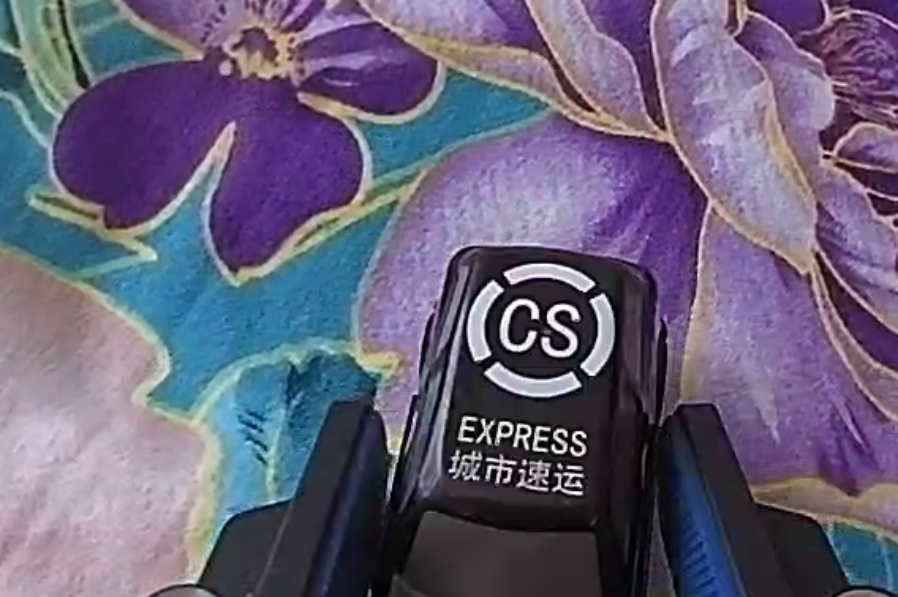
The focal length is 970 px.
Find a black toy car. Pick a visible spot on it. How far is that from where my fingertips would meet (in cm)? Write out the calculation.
Where the fingertips would meet: pixel (510, 426), depth ≈ 13.1 cm
Black toy car: pixel (519, 529), depth ≈ 10.1 cm
Forward = object depth - fingertip depth = 10.1 - 13.1 = -3.0 cm
Right of the fingertips ≈ 0.1 cm
Down from the fingertips ≈ 0.4 cm
Straight-line distance = √(forward² + right² + down²) = √((-3.0)² + 0.1² + 0.4²) = 3.0 cm
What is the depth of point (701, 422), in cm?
11.3
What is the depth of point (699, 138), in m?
0.171
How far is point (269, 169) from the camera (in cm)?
15.7
